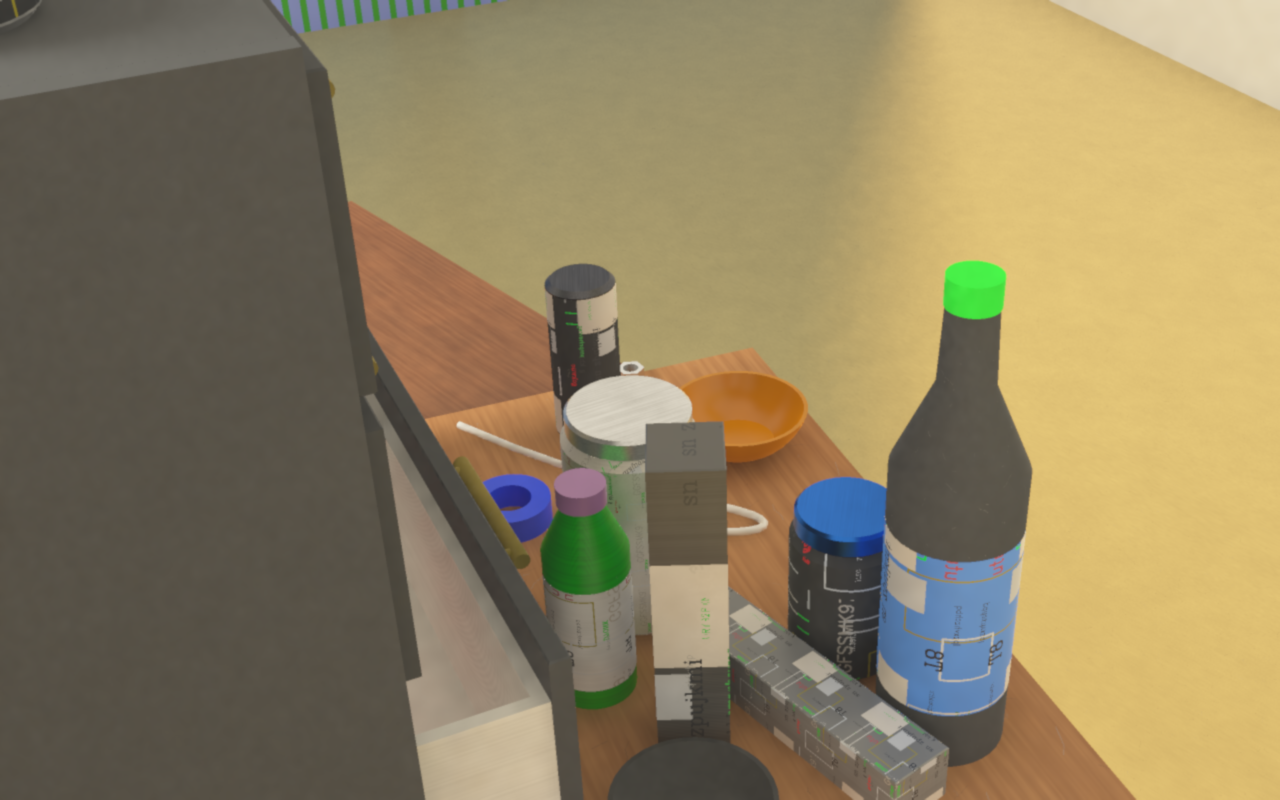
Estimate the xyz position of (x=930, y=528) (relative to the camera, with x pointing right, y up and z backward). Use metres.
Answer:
(0.152, -0.067, -0.800)

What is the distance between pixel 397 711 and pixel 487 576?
0.143m

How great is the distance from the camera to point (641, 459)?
36.13 inches

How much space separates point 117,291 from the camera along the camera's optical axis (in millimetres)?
545

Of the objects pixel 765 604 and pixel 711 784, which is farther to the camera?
pixel 765 604

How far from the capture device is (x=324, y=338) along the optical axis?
58.8 cm

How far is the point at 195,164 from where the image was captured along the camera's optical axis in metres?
0.535

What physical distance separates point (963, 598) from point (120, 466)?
0.448 metres

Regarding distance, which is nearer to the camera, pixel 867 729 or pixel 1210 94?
pixel 867 729

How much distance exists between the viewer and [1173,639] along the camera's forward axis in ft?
6.721

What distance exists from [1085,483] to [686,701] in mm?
1620

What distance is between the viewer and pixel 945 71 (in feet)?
12.754

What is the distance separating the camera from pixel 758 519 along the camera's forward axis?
108.8cm

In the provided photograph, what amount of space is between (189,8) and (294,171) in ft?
0.270

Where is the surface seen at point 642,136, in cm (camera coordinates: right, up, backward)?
(0.6, 62.2, -360.8)

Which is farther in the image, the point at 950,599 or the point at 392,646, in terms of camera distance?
the point at 950,599

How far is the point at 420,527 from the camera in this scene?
0.933 meters

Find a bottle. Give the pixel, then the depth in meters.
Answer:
(590, 590), 0.888 meters
